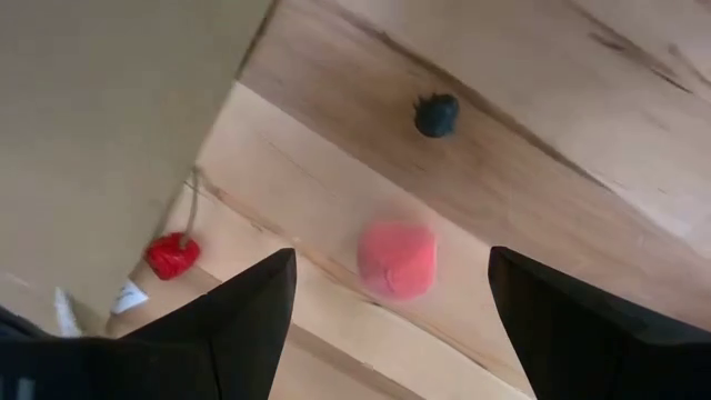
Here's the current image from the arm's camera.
Of pixel (376, 62) and the red cherry @ (172, 255), the camera is farther from the red cherry @ (172, 255).
In camera coordinates, pixel (123, 181) has a depth of 158 mm.
The camera is separated from pixel (298, 171) by 147 mm.
Seen from the camera, pixel (110, 231) lies at a depth of 169 mm.
The 3D distance between pixel (636, 249) and the red cherry @ (172, 255) comes to 188 mm.
The estimated depth of pixel (18, 230) from the camera is 176 mm.
